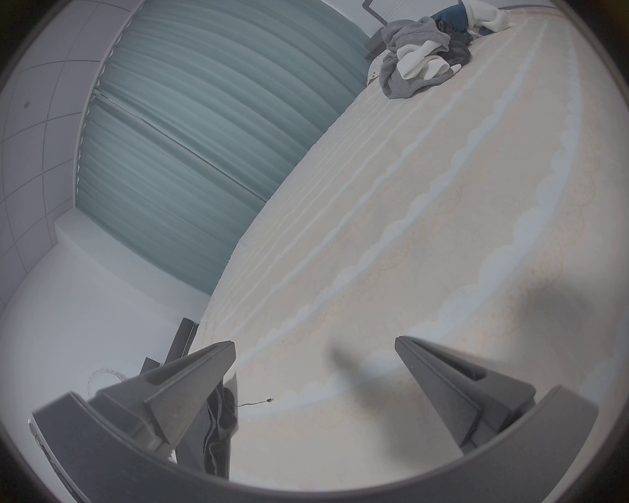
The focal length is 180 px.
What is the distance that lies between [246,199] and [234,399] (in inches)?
63.35

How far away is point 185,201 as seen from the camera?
1461 mm

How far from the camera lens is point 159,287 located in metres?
1.714

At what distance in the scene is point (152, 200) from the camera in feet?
4.536

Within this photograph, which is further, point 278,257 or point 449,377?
point 278,257

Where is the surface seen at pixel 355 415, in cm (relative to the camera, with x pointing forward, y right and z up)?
(7.5, 2.4, -9.2)

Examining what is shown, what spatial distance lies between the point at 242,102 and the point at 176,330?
2.477m

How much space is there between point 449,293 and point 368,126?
0.415m

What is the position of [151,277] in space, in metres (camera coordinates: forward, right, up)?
(1.697, -2.065, -0.319)

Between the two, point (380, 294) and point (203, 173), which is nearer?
point (380, 294)

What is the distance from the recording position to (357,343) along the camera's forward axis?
10.5 cm

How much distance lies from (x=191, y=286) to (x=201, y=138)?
1.846 metres

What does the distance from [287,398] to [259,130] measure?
161.0 centimetres

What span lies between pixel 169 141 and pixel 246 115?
2.481 feet

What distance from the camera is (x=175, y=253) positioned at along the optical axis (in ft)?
5.811

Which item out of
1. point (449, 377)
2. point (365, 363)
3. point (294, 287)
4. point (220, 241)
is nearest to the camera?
point (449, 377)

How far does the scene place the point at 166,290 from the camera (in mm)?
1774

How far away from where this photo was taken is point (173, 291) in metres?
1.838

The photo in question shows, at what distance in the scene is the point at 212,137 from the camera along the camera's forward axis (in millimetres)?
1187

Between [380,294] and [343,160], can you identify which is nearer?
[380,294]

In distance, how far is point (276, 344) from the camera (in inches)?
6.91

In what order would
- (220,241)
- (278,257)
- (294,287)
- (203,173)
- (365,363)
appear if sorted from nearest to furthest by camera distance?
(365,363)
(294,287)
(278,257)
(203,173)
(220,241)

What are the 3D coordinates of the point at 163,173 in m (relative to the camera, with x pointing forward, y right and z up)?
(1.266, -1.436, 0.752)
